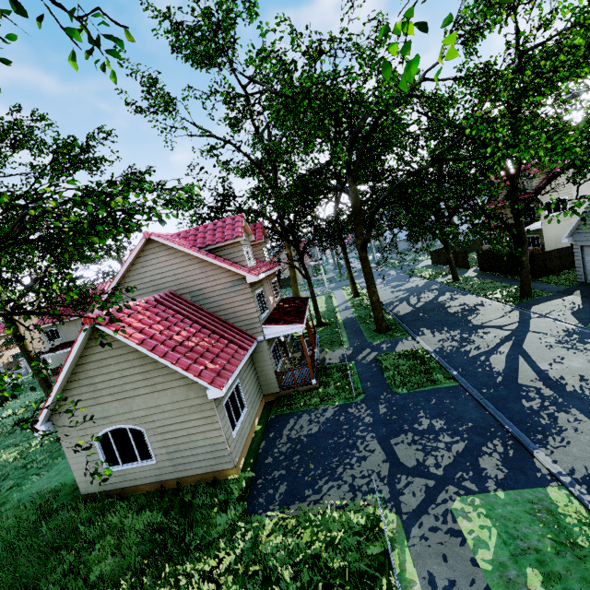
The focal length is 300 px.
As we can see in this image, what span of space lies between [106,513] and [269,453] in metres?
5.55

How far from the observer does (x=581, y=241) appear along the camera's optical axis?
18.6m

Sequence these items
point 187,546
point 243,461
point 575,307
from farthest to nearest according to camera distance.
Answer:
point 575,307, point 243,461, point 187,546

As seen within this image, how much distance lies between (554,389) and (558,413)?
151cm

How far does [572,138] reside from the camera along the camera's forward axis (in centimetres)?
672

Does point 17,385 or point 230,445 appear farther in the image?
point 230,445

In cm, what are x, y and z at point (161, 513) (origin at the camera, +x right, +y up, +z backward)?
(-426, -700, -943)

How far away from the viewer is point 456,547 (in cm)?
638

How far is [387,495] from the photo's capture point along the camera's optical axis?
8039 mm

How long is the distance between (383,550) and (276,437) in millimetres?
5787

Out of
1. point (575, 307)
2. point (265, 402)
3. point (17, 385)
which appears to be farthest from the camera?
point (575, 307)

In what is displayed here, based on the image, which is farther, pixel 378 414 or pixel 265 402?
pixel 265 402

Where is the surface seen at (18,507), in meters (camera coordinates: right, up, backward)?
(-10.98, -8.45, -11.73)

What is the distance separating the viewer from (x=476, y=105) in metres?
12.8

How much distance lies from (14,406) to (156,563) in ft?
96.2

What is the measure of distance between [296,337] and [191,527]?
1706 centimetres

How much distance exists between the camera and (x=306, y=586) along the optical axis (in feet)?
20.7

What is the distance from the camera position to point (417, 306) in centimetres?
2548

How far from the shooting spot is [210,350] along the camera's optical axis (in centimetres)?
1111

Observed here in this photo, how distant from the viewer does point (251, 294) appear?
560 inches

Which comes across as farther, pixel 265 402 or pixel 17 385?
pixel 265 402

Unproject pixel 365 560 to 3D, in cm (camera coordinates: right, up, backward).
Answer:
(151, -570, -632)

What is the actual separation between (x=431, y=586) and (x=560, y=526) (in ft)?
10.3
